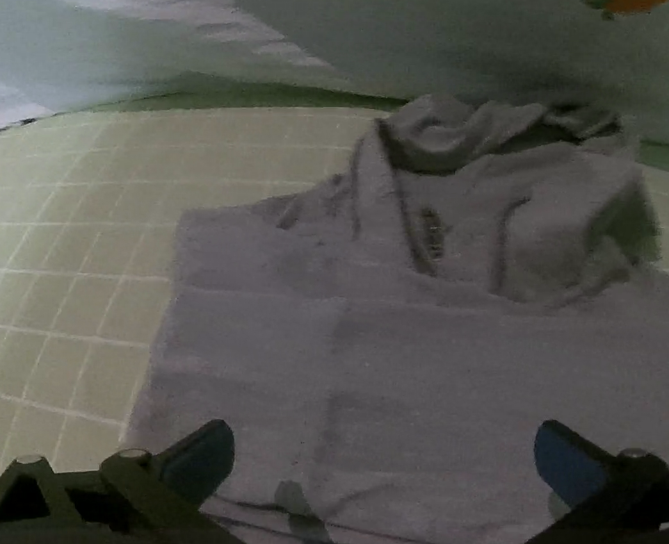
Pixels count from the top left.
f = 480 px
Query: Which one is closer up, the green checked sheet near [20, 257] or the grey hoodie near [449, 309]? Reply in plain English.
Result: In this photo, of the green checked sheet near [20, 257] and the grey hoodie near [449, 309], the one closer to the camera is the grey hoodie.
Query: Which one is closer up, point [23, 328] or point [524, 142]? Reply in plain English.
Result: In this photo, of point [23, 328] and point [524, 142], the one closer to the camera is point [23, 328].
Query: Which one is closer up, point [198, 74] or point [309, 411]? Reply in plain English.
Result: In this photo, of point [198, 74] and point [309, 411], the one closer to the camera is point [309, 411].
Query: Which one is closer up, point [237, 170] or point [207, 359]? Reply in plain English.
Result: In this photo, of point [237, 170] and point [207, 359], the one closer to the camera is point [207, 359].
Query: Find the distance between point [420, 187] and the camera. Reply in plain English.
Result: The camera depth at point [420, 187] is 33.1cm.
